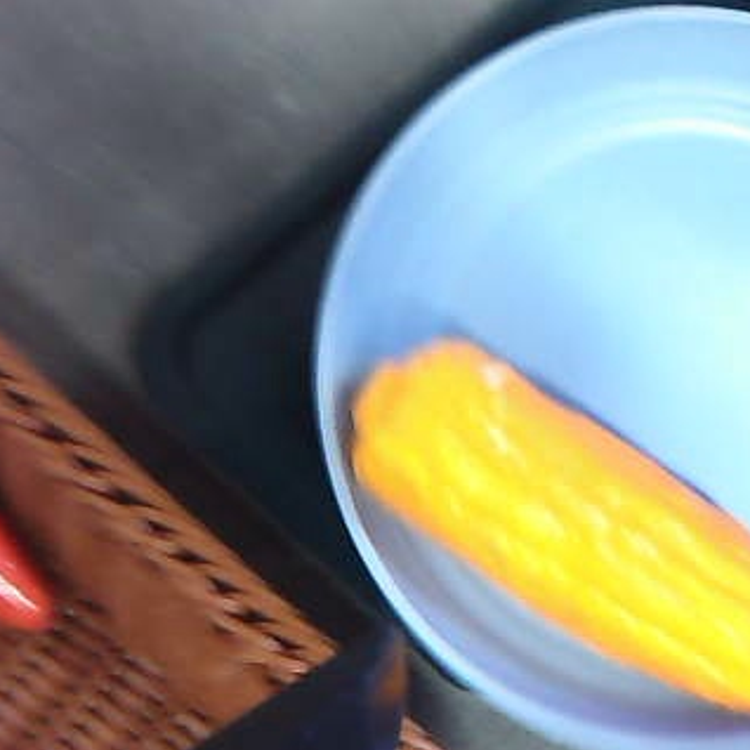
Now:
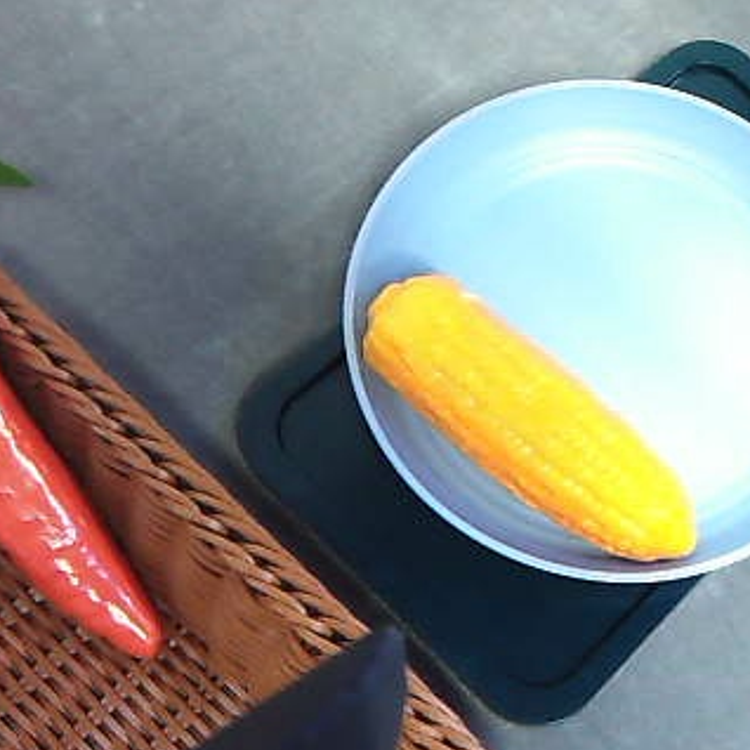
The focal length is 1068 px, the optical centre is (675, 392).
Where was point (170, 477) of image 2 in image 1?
[37, 428]
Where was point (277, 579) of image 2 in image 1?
[174, 550]
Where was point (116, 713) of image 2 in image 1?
[0, 694]
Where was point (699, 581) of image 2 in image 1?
hidden
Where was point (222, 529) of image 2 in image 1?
[104, 491]
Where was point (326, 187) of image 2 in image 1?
[230, 57]
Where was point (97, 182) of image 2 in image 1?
out of view
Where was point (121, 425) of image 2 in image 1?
out of view
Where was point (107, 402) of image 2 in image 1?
out of view
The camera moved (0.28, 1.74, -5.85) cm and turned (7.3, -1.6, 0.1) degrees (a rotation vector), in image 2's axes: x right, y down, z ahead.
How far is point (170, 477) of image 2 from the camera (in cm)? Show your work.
In image 1: (37, 428)
Lens distortion: small
With the camera's turn undone = (37, 428) rotated by (-7.3, 1.6, -0.1) degrees = (69, 565)
Disparity in x = 69 - 170 = -101 px
Pixels from centre = 69 - 675 = -606 px
Depth = (focal length · move right - pixels from centre · move ahead) / disparity = (1068 · 0.28 - (-606) · (-5.85)) / (-101) = (299.04 - 3545.1) / (-101) = -3246.06 / (-101) = 32.1 cm
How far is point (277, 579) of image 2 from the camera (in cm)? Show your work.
In image 1: (174, 550)
Lens distortion: small
With the camera's turn undone = (174, 550) rotated by (-7.3, 1.6, -0.1) degrees = (197, 690)
Disparity in y = 690 - 579 = 111 px
Pixels from centre = 690 - 392 = 298 px
Depth = (focal length · move down - pixels from centre · move ahead) / disparity = (1068 · 1.74 - 298 · (-5.85)) / 111 = (1858.32 - (-1743.3)) / 111 = 3601.62 / 111 = 32.4 cm
